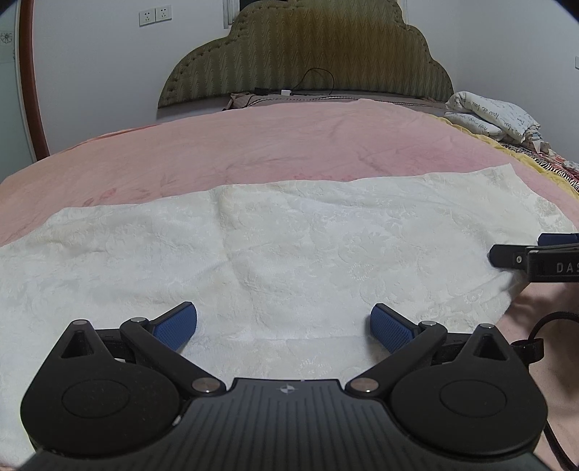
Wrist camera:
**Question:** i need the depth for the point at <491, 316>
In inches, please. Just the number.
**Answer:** 5.4

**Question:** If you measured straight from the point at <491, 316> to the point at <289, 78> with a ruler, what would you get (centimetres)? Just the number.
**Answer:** 146.7

